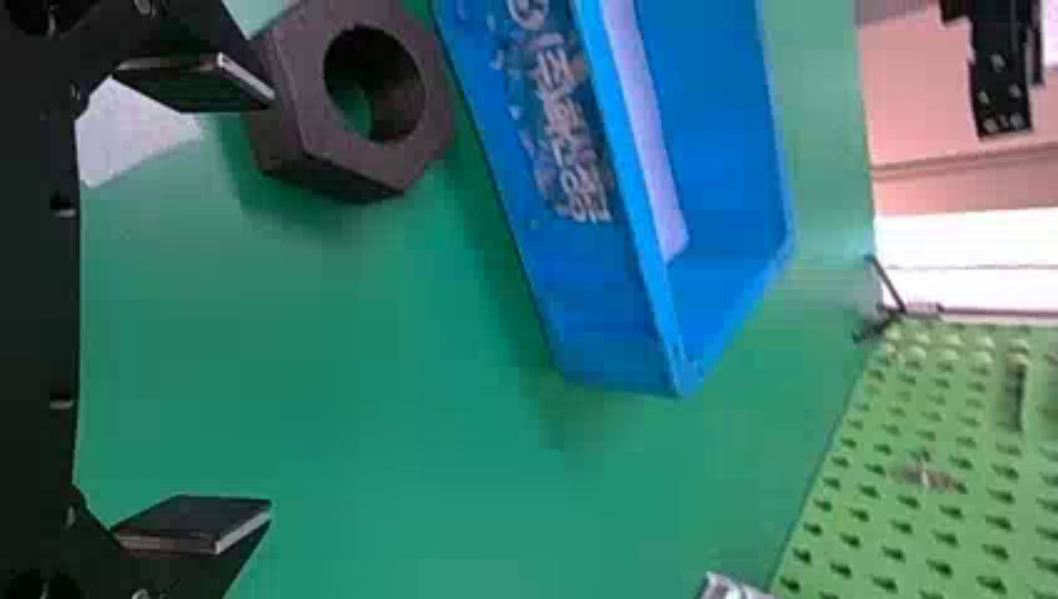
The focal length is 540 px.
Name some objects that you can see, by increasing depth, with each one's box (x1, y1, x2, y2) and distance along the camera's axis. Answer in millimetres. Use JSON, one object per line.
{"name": "black hexagonal nut", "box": [242, 0, 454, 202], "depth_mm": 255}
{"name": "blue plastic bin", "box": [434, 0, 791, 397], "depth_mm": 288}
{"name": "green perforated board", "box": [774, 322, 1058, 599], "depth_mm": 784}

